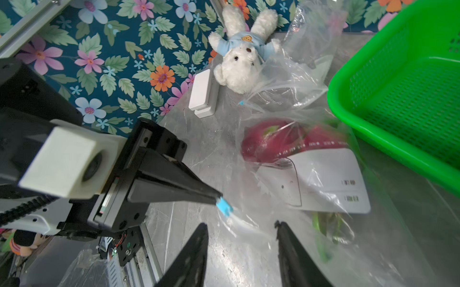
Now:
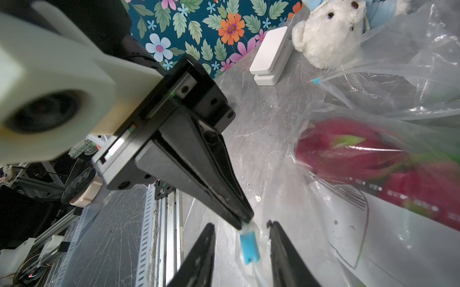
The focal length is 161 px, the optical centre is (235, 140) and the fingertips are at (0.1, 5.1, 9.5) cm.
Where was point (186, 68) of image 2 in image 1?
[142, 125]
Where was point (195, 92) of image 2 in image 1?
[153, 139]
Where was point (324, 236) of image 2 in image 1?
[279, 200]
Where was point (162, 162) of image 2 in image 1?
[149, 189]
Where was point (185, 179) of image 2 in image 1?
[169, 192]
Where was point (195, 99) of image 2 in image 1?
[154, 144]
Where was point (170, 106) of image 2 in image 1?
[141, 153]
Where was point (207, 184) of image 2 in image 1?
[184, 187]
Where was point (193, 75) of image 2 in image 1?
[148, 128]
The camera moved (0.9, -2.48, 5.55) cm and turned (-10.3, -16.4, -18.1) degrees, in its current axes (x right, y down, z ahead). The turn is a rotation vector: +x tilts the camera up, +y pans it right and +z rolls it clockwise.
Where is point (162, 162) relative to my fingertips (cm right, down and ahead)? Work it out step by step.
Match in image 1: (149, 189)
Lens distortion: small
Without the rotation = (149, 189) rotated by (10.3, 16.4, 18.1) degrees = (197, 137)
Shift in x = 197 - 162 = 35 px
Pixels from centre = 197 - 235 = -38 px
Depth = (focal length * move right - pixels from centre * move ahead) / shift = (161 * 0.9 - (-38) * 5.55) / 35 = (144.9 - (-210.9)) / 35 = 355.8 / 35 = 10.2 cm
Right of the camera = (x - centre x) * depth / focal length = (162 - 235) * 10.2 / 161 = -4.6 cm
Down from the camera = (y - centre y) * depth / focal length = (162 - 140) * 10.2 / 161 = 1.4 cm
From the fingertips = (right, down, depth) - fingertips = (-4.6, 1.4, 10.2) - (0.1, 5.1, 9.5) = (-4.7, -3.7, 0.7) cm
Between the fingers? no
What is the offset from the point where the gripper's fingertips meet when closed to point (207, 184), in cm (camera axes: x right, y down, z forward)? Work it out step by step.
Match in image 1: (184, 187)
Lens distortion: small
Without the rotation = (184, 187) rotated by (10.3, 16.4, 18.1) degrees = (225, 146)
Shift in y = 146 - 184 = -38 px
Pixels from centre = 146 - 140 = 6 px
Depth = (focal length * move down - pixels from centre * move ahead) / shift = (161 * (-2.48) - 6 * 5.55) / (-38) = (-399.28 - 33.3) / (-38) = -432.58 / (-38) = 11.4 cm
Right of the camera ~ -2.0 cm
Down from the camera ~ 2.9 cm
From the fingertips = (right, down, depth) - fingertips = (-2.0, 2.9, 11.4) - (0.1, 5.1, 9.5) = (-2.1, -2.2, 1.9) cm
Between the fingers? no
